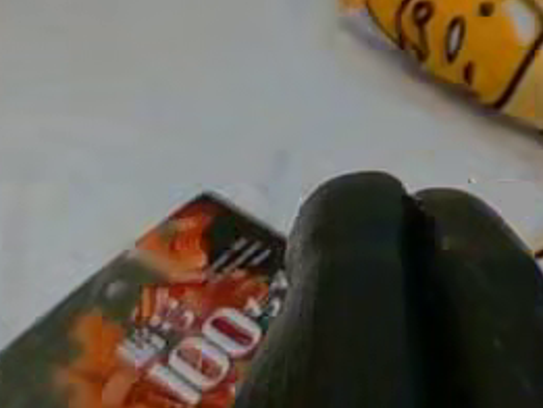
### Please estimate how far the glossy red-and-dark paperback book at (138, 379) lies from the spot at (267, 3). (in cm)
37.6 centimetres

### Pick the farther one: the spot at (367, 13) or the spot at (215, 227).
the spot at (367, 13)

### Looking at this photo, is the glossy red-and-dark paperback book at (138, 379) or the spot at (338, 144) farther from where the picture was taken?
the spot at (338, 144)

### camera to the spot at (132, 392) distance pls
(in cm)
32.5 centimetres

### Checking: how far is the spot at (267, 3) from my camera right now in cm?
63.2 centimetres

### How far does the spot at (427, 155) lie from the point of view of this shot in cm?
46.7 centimetres

